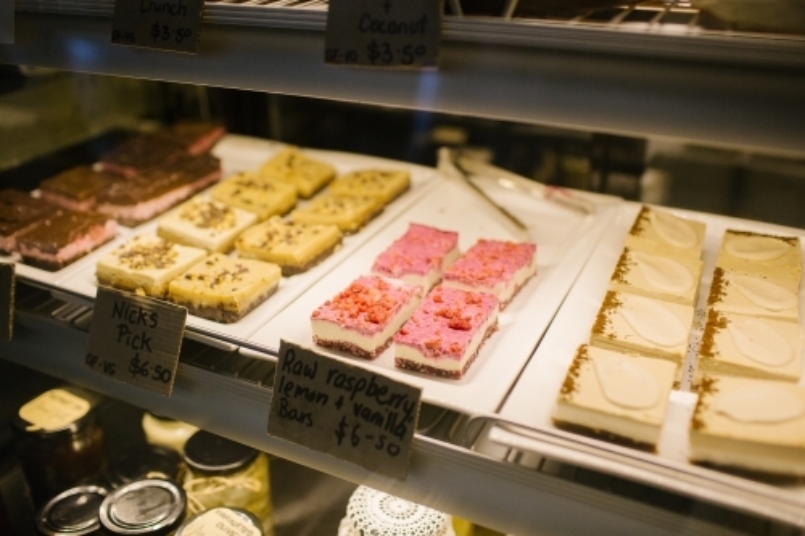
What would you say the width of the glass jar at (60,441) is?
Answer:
about 6.6 centimetres
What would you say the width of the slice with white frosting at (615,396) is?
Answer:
about 6.3 centimetres
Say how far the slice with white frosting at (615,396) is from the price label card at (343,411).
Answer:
about 15.9 centimetres
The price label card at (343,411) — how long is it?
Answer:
about 8.8 centimetres
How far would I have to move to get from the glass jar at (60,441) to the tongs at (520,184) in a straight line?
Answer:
about 42.7 centimetres
